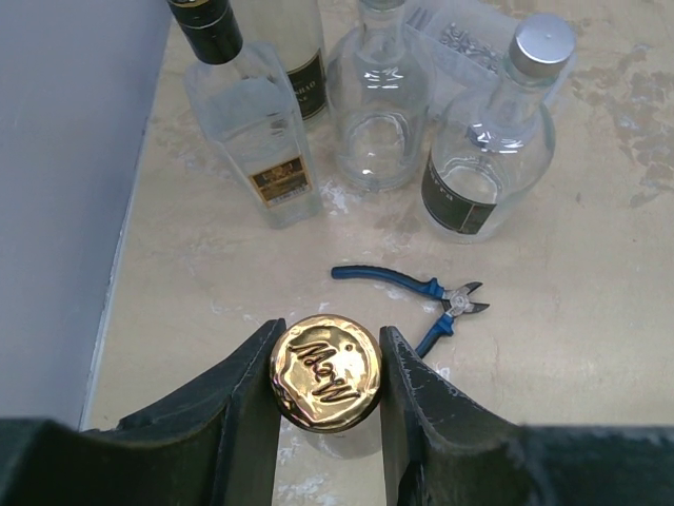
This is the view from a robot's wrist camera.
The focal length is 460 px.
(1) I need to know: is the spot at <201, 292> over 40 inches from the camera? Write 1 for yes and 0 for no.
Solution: 0
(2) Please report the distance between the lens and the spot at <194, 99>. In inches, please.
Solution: Roughly 11.6 inches.
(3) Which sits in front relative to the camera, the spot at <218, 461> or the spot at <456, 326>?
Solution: It's the spot at <218, 461>.
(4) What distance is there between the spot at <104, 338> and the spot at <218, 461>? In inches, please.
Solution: Roughly 19.3 inches in a straight line.
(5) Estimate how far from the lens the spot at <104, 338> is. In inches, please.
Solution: Maybe 18.5 inches.
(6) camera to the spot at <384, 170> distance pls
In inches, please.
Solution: Roughly 17.6 inches from the viewpoint.
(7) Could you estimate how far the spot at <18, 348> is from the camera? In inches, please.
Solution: Roughly 15.5 inches.
